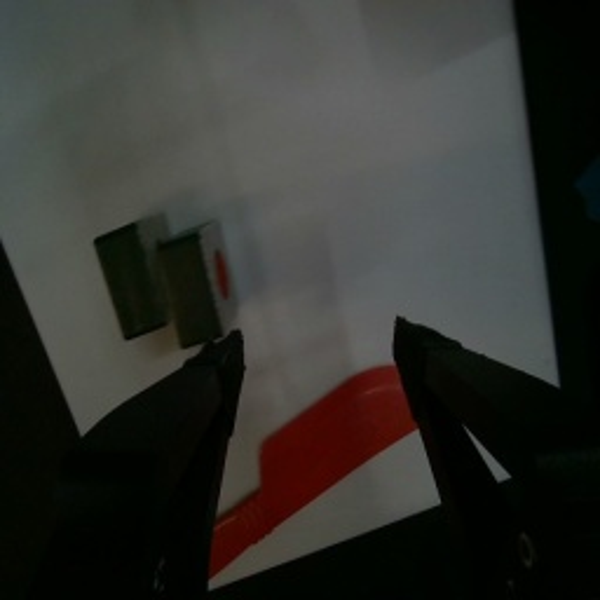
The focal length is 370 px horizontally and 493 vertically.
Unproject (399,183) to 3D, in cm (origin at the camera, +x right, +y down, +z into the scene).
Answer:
(4.9, -4.5, 18.6)

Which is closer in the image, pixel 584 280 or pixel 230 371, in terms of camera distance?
pixel 230 371

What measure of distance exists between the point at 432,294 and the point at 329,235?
62 millimetres

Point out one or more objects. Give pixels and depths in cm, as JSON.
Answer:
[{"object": "white cutting board", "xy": [355, 165], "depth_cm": 18.4}, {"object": "red knife", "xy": [305, 469], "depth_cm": 22.2}]

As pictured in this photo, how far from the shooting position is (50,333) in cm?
20.2

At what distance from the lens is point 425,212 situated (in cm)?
19.0

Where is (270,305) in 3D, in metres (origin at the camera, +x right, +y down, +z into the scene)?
(-0.017, 0.002, 0.201)

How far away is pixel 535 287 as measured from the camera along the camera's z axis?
0.20 metres

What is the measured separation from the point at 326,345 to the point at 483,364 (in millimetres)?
111

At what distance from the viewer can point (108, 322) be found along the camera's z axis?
0.657 ft

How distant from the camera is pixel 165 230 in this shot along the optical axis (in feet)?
0.61

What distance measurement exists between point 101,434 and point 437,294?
0.17m

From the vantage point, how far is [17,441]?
216 millimetres

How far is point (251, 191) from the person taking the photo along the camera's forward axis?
0.19 meters

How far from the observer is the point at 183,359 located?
20.6cm

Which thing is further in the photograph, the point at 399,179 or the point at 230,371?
the point at 399,179

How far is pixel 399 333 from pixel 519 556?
70 mm
